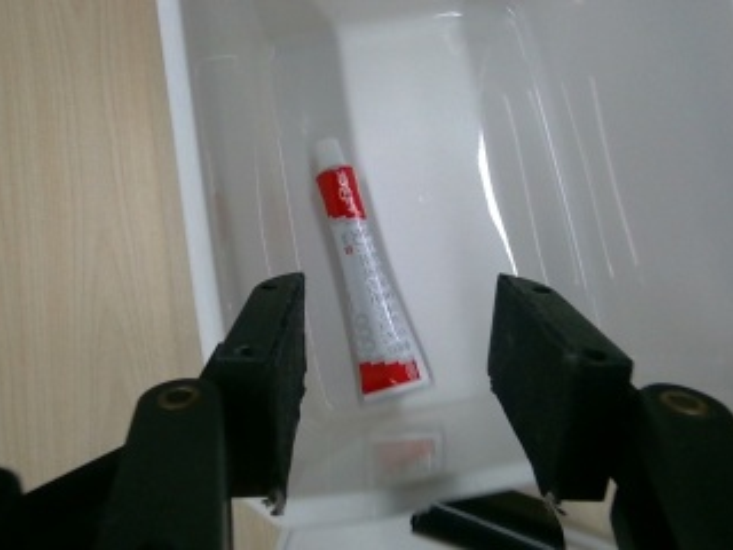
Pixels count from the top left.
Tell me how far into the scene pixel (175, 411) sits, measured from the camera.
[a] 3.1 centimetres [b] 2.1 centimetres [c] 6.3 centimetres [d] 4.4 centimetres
[c] 6.3 centimetres
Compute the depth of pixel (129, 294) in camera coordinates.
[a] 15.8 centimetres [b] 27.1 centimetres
[b] 27.1 centimetres
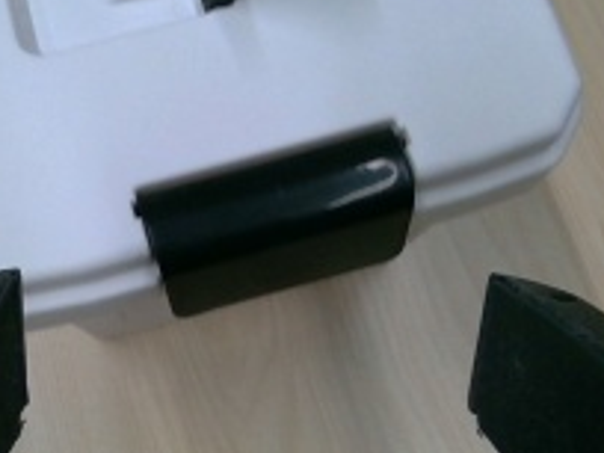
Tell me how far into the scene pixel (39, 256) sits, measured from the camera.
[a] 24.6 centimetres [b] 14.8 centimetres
[b] 14.8 centimetres
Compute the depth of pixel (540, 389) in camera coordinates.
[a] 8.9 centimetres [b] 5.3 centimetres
[a] 8.9 centimetres
